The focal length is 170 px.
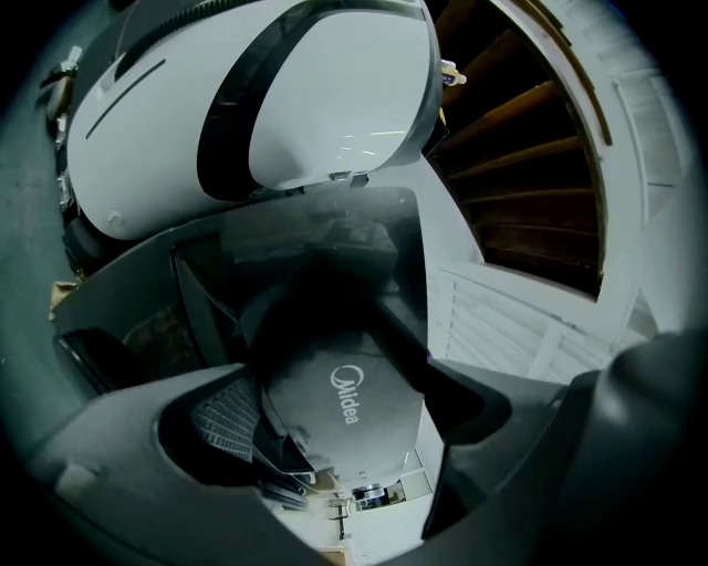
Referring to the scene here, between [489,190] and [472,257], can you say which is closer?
[489,190]

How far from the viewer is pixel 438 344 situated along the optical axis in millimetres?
3161

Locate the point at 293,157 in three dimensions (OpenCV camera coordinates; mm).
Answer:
(-102, -220, 249)

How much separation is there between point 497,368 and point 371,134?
2.825m

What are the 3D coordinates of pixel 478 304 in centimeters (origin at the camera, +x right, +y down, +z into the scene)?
(180.3, 33.2, 204.0)

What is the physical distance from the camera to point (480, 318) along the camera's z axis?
201.8 centimetres

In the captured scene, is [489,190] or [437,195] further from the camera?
[437,195]

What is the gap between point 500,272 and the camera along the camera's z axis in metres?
1.374

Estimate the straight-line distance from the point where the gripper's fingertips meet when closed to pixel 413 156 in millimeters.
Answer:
474

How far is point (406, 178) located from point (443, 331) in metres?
2.799

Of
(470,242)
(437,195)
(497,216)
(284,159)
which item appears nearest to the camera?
(284,159)

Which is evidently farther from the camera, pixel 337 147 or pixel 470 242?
pixel 470 242

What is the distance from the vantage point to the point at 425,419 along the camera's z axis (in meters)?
3.484

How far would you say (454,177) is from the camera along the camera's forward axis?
1.239 metres

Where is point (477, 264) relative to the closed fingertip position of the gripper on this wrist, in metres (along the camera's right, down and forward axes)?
(1.469, -0.248, 1.585)

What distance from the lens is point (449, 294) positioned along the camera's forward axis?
2.626m

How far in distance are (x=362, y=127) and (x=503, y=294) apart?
1957mm

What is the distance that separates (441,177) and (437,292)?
2.213 metres

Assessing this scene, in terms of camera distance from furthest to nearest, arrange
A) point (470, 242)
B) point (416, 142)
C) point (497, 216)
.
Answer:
point (470, 242), point (497, 216), point (416, 142)

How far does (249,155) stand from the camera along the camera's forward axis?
0.206 metres

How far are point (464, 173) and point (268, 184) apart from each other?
1.544 meters

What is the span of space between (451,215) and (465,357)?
236.7 centimetres

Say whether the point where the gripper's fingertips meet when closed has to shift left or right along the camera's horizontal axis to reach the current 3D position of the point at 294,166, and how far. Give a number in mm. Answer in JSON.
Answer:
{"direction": "left", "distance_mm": 115}

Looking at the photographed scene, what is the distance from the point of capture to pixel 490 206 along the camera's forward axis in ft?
3.960

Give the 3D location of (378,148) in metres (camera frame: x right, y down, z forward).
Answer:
(0.054, -0.260, 0.275)

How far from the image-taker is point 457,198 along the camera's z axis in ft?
4.651
